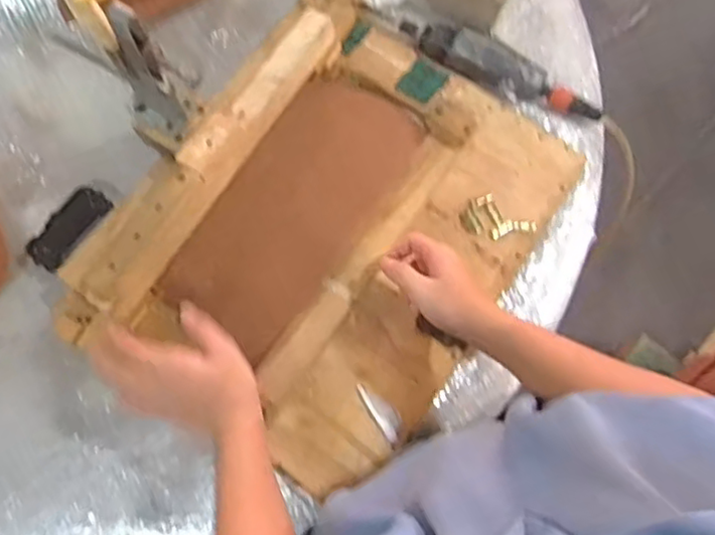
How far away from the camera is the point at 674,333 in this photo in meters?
1.51

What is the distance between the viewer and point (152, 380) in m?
0.62

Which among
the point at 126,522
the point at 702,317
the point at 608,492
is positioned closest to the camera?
the point at 608,492

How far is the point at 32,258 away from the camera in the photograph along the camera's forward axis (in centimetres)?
79.9

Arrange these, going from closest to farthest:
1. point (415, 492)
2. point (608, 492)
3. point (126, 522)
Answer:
point (608, 492) < point (415, 492) < point (126, 522)

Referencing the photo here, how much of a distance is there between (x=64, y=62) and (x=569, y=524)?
2.785 feet

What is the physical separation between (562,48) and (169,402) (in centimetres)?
67.8

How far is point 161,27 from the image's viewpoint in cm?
89.6

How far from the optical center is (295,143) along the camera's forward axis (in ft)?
2.55

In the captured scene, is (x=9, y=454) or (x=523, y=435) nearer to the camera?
(x=523, y=435)

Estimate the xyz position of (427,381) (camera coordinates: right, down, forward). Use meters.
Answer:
(0.083, 0.135, 0.793)

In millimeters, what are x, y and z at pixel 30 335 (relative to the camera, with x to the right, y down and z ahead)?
(-384, 80, 791)

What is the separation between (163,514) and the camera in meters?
0.77

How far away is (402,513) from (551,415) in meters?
0.12

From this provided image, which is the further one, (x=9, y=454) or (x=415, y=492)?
(x=9, y=454)

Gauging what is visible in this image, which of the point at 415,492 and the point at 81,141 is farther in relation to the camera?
the point at 81,141

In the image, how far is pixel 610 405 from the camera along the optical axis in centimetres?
42.0

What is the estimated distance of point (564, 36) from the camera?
913 millimetres

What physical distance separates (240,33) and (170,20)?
0.319 feet

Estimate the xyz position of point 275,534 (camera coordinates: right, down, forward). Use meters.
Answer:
(-0.067, 0.218, 0.548)

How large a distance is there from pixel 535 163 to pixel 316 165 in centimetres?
28.1

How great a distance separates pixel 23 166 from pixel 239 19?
336 millimetres

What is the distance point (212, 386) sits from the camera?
2.023 feet
